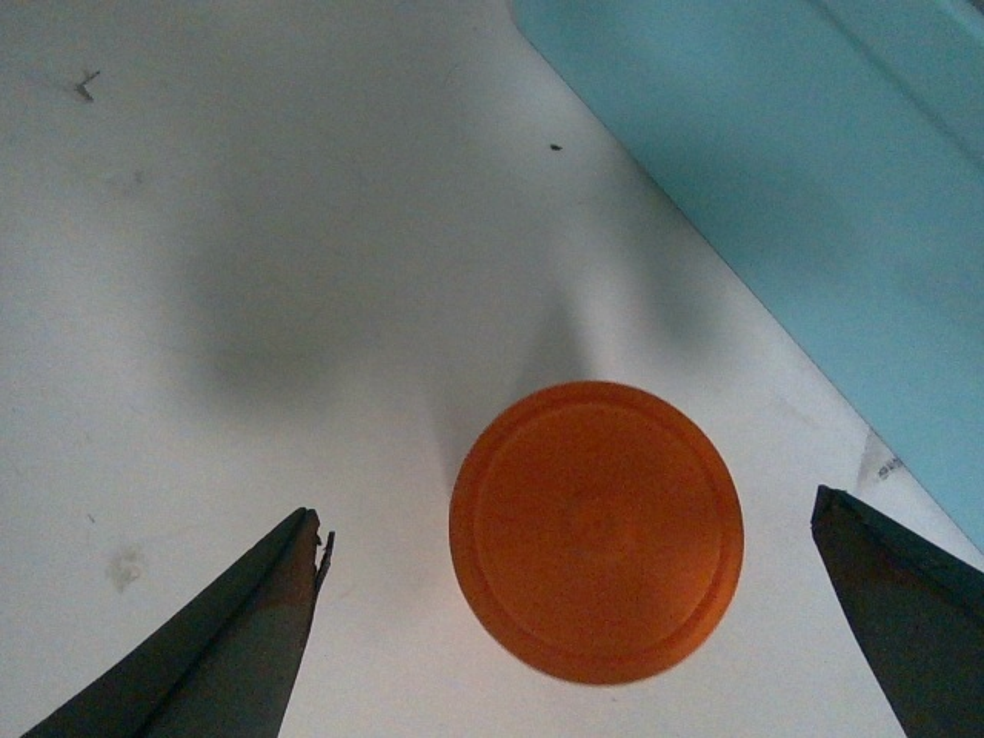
Side to side, the width of the orange cylinder seen at (x=597, y=532) is about 4.3 cm.
The orange cylinder seen at (x=597, y=532) is at a depth of 8.9 cm.
